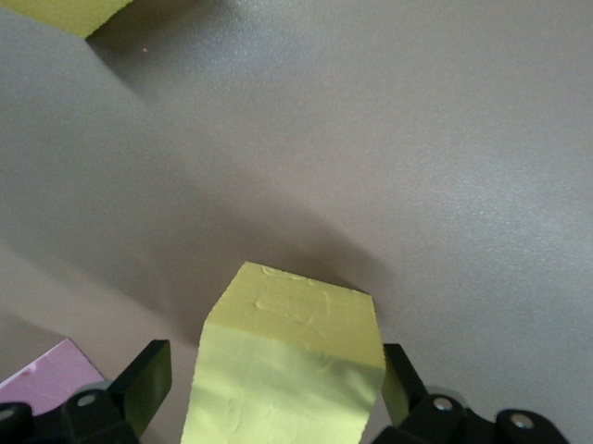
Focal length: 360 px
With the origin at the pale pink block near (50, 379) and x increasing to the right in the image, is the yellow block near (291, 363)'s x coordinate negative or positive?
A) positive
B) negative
A

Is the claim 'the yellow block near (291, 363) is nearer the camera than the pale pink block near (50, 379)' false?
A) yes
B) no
B

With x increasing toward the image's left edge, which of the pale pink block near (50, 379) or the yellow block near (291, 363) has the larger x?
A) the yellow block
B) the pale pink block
B

